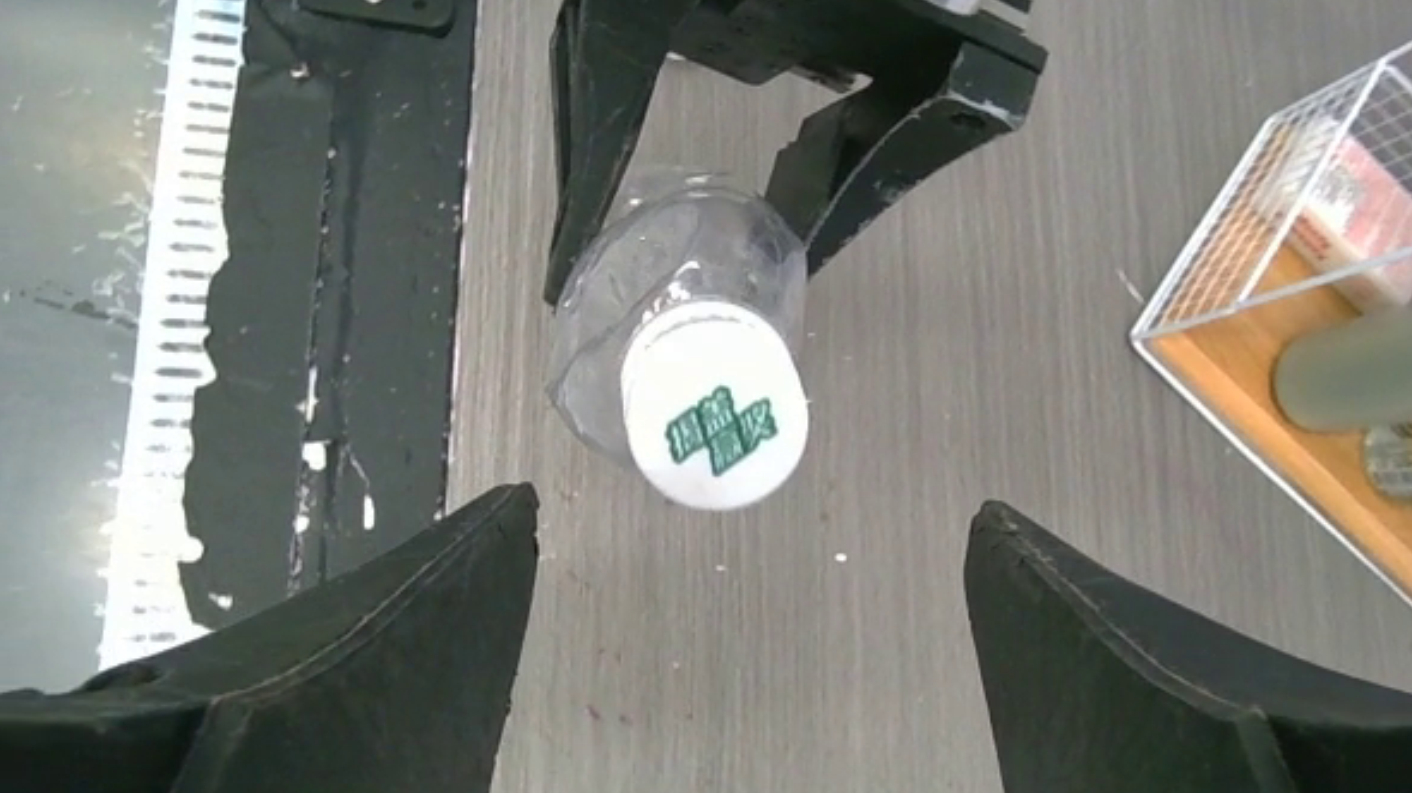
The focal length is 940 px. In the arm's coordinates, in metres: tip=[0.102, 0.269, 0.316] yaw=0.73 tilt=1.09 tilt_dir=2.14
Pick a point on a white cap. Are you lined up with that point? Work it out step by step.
White cap: at (715, 406)
Going straight down, the gripper lands at: (738, 513)
Offset right in the image ~ -0.006 m
Offset up in the image ~ 0.017 m
Image right, in the arm's axes = (cos(yaw), sin(yaw)) = (cos(0.73), sin(0.73)) = (0.745, 0.667)
Image up, in the arm's axes = (-sin(yaw), cos(yaw)) = (-0.667, 0.745)
Move = offset right * image right + offset up * image up = -0.006 * (0.745, 0.667) + 0.017 * (-0.667, 0.745) = (-0.016, 0.009) m
New position = tip + move = (0.102, 0.269) + (-0.016, 0.009) = (0.086, 0.278) m
Distance to move = sqrt((-0.016)**2 + 0.009**2) = 0.018 m
Lined up (within 0.02 m)? 0.018 < 0.02, so yes
